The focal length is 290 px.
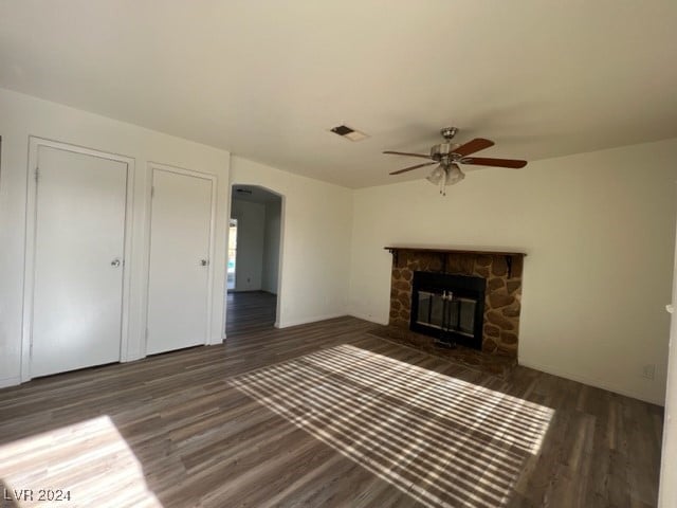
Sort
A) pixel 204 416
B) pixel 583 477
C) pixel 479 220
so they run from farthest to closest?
pixel 479 220 > pixel 204 416 > pixel 583 477

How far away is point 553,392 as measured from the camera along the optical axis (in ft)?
9.51

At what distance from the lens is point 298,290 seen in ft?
16.1

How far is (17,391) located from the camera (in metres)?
2.43

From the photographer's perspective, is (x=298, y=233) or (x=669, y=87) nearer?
(x=669, y=87)

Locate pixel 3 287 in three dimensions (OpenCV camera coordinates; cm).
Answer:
(-283, 28, 245)

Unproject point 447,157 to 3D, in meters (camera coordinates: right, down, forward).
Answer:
(0.95, -0.84, 2.52)

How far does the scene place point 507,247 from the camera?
149 inches

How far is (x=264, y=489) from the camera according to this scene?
62.4 inches

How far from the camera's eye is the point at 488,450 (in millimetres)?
1988

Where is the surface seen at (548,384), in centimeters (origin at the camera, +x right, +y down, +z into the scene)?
(223, 139, 307)

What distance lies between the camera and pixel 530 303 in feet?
11.7

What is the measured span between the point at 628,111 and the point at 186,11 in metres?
3.15

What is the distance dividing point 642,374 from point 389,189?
12.7 ft

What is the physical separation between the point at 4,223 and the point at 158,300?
4.57 feet

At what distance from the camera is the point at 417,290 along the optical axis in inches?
184

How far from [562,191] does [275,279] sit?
21.1 feet

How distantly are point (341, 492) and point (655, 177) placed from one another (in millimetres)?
3883

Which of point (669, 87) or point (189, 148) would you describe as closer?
point (669, 87)

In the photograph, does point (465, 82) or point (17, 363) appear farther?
point (17, 363)

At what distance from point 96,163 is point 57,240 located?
82 centimetres

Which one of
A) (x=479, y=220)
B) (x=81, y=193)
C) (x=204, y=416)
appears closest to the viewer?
(x=204, y=416)

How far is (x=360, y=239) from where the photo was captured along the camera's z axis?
5641 mm
